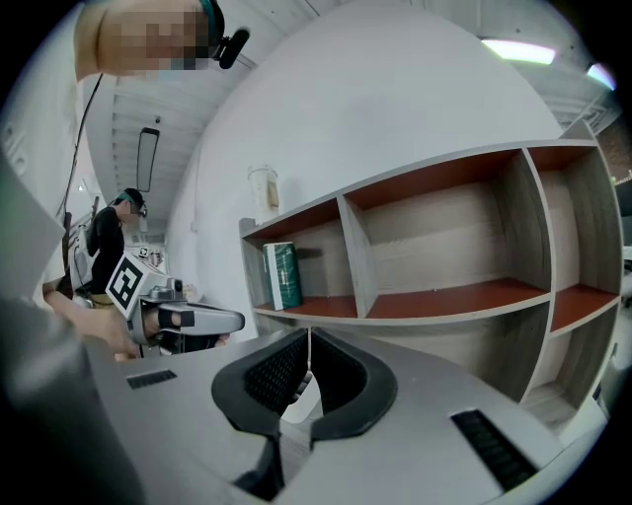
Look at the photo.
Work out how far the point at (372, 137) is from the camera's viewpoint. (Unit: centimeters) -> 30.4 centimeters.
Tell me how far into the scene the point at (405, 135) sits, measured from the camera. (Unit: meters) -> 0.262 meters.
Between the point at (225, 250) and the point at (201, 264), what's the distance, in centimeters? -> 47.4 centimeters.
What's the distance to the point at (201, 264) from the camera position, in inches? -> 38.4 inches.
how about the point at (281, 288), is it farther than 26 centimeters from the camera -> Yes.
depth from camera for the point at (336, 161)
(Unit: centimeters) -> 36.4 centimeters.
